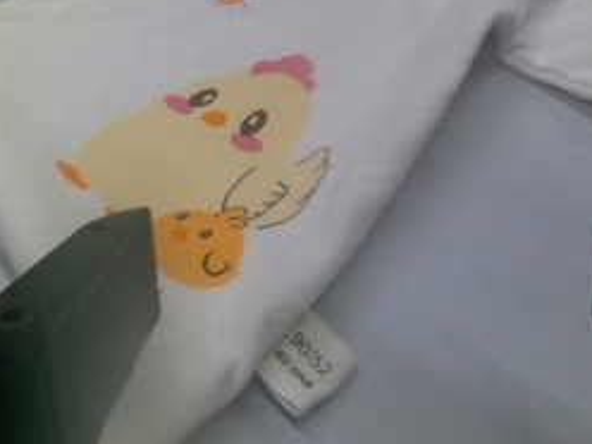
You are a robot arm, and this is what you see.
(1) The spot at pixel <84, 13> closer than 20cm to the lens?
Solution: No
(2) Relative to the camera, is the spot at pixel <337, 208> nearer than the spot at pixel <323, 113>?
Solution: Yes
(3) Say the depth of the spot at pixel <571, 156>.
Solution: 16.8cm
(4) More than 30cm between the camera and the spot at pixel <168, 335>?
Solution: No
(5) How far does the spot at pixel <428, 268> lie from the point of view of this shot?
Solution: 15.5cm
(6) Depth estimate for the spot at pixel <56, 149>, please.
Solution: 19.5cm
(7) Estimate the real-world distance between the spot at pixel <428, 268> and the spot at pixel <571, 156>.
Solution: 6.5cm
